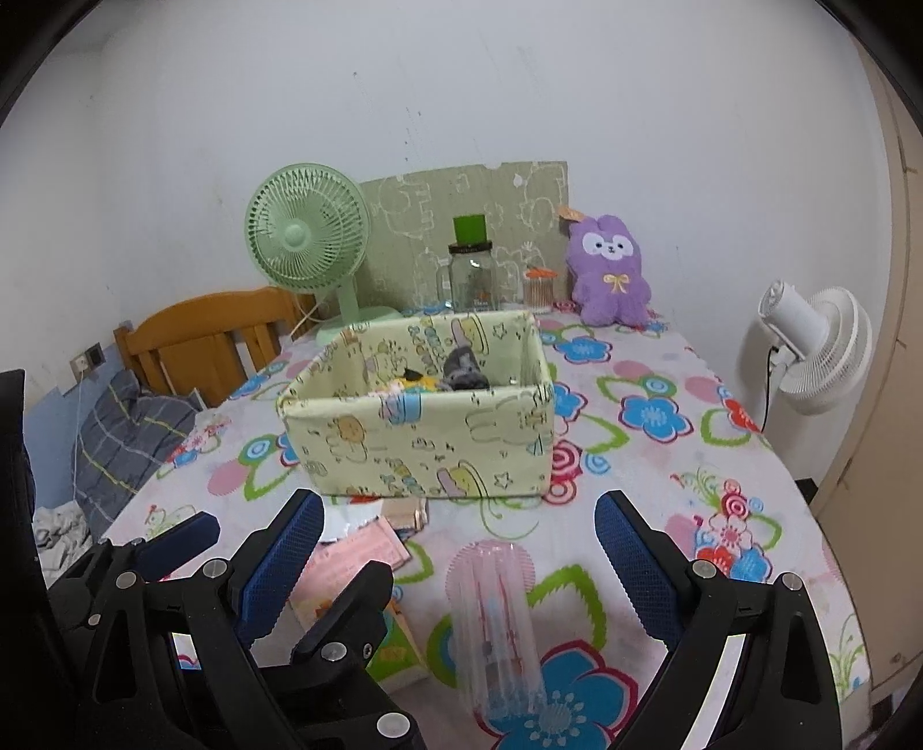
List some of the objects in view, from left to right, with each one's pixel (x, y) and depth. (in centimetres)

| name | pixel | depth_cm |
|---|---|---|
| wooden chair | [186, 346] | 83.2 |
| green fan | [307, 225] | 43.9 |
| green box | [353, 436] | 23.6 |
| gray plush toy | [462, 371] | 31.4 |
| glass jar | [467, 283] | 54.1 |
| cotton swab container | [537, 282] | 57.7 |
| purple plush toy | [603, 257] | 51.6 |

